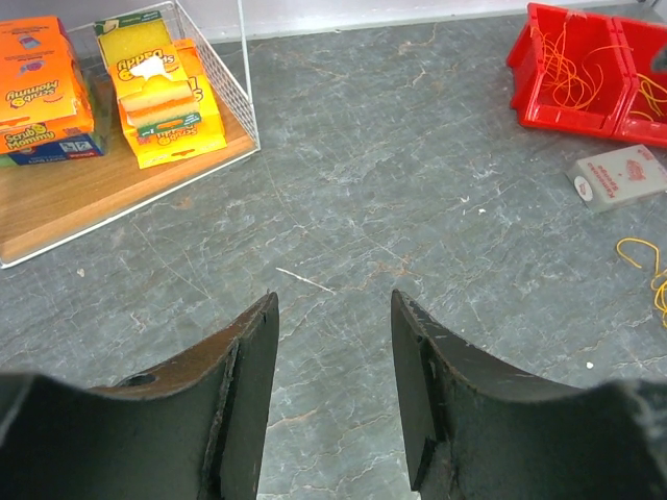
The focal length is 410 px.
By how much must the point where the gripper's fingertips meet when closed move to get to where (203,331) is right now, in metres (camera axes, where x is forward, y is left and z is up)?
(0.252, 0.132, -0.060)

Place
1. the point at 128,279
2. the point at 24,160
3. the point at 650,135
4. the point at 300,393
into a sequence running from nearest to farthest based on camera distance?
the point at 300,393
the point at 128,279
the point at 24,160
the point at 650,135

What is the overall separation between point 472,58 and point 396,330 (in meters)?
0.61

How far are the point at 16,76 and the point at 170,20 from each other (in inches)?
8.04

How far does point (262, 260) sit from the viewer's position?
44.1cm

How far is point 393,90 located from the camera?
574 millimetres

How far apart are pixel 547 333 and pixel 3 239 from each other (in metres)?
0.57

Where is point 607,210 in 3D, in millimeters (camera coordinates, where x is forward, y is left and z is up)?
(511, -337, 51)

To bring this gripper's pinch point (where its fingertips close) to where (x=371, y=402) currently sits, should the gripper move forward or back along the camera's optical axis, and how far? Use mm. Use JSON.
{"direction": "forward", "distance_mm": 236}

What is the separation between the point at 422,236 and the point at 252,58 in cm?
35.5

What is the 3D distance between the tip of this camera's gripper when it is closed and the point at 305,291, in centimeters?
28.4

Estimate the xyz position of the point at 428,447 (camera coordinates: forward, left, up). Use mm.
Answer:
(90, -20, -43)

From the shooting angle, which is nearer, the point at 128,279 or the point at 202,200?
the point at 128,279

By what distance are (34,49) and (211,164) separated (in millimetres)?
193

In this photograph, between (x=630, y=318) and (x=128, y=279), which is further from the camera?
(x=630, y=318)

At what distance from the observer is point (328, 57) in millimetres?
592

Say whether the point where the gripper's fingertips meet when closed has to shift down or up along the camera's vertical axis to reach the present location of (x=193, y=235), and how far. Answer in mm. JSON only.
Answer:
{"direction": "up", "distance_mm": 36}

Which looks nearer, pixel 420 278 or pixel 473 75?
pixel 420 278

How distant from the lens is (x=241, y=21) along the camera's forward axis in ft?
1.18

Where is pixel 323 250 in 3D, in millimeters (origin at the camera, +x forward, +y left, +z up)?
(453, 18, 0)

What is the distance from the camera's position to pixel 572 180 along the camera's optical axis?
1.716 feet

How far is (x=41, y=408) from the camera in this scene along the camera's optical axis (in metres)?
0.04

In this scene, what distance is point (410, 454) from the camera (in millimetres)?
112

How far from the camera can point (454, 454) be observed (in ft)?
0.23

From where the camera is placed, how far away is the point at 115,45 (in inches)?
16.67

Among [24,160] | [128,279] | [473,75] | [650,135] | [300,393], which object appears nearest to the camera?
[300,393]

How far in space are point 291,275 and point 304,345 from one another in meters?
0.08
